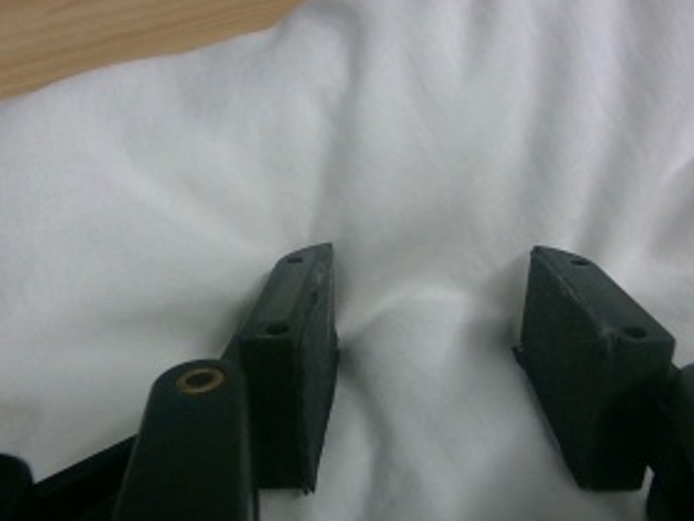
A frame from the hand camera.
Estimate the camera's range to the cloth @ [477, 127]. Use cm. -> About 13.3 cm.
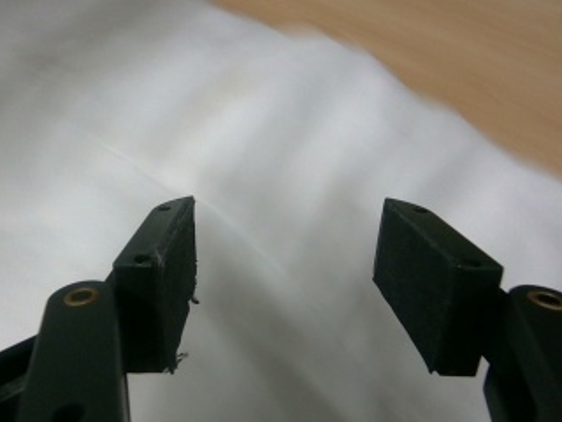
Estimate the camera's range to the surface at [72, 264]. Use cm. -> About 16.7 cm.
